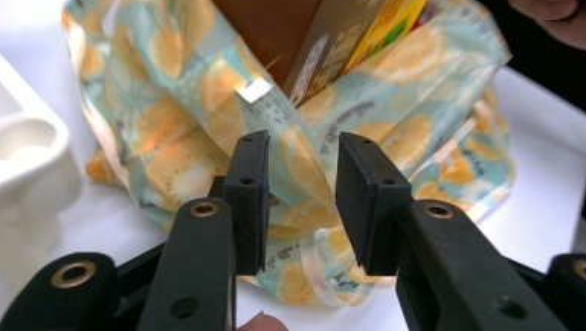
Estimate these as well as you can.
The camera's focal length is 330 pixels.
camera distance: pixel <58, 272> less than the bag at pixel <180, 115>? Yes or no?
Yes
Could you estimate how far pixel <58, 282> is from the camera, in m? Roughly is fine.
0.06 m
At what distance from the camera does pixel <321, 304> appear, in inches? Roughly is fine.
6 in
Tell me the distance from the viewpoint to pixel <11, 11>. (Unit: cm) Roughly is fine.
23 cm
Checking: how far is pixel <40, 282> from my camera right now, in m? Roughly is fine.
0.06 m
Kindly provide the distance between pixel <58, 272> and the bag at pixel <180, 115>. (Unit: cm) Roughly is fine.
9 cm
